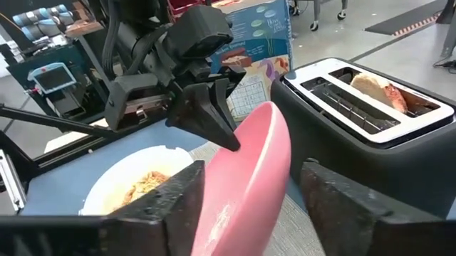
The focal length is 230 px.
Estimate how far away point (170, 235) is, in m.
0.063
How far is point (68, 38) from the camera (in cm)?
205.8
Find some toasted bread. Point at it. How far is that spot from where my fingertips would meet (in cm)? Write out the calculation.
Where the fingertips would meet: pixel (251, 168), depth ≈ 10.9 cm
Toasted bread: pixel (370, 84), depth ≈ 26.7 cm
Forward = object depth - fingertip depth = 26.7 - 10.9 = 15.8 cm
Right of the fingertips ≈ 15.4 cm
Down from the fingertips ≈ -7.0 cm
Total distance = sqrt(forward^2 + right^2 + down^2) = sqrt(15.8^2 + 15.4^2 + (-7.0)^2) = 23.1 cm
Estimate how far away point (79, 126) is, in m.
0.609
